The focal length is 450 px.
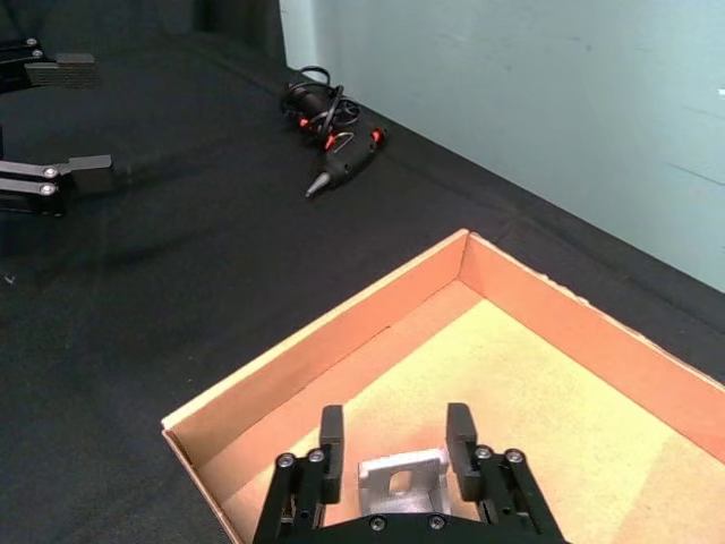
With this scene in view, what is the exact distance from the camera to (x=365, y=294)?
23.8 cm

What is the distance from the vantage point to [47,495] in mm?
195

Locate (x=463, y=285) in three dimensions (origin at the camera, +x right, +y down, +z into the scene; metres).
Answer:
(0.068, 0.008, 0.299)

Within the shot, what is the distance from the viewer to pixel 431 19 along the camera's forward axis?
0.709m

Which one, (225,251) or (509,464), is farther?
(225,251)

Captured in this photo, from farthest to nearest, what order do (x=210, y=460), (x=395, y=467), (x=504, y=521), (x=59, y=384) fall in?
(x=59, y=384)
(x=210, y=460)
(x=395, y=467)
(x=504, y=521)

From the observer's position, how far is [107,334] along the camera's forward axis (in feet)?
0.847

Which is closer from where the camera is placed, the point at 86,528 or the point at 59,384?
the point at 86,528

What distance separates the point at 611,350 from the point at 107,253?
32.3 cm

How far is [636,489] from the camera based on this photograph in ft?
0.684

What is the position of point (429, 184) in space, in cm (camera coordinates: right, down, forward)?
(5.9, -7.7, 38.8)

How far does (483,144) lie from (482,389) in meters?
0.588

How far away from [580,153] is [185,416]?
0.621 m

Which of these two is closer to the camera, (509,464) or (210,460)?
(509,464)

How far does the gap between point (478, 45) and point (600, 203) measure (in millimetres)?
295

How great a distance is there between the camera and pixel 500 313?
28.3cm

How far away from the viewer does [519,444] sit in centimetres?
22.1

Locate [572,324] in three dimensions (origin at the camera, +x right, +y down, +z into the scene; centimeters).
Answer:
(11.9, 2.9, 25.0)

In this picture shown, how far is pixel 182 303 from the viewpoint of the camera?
27.8cm

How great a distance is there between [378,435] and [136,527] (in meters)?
0.113

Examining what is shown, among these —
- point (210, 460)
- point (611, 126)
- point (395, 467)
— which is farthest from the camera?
point (611, 126)

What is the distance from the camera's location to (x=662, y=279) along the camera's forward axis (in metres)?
0.314

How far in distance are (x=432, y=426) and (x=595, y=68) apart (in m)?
0.535
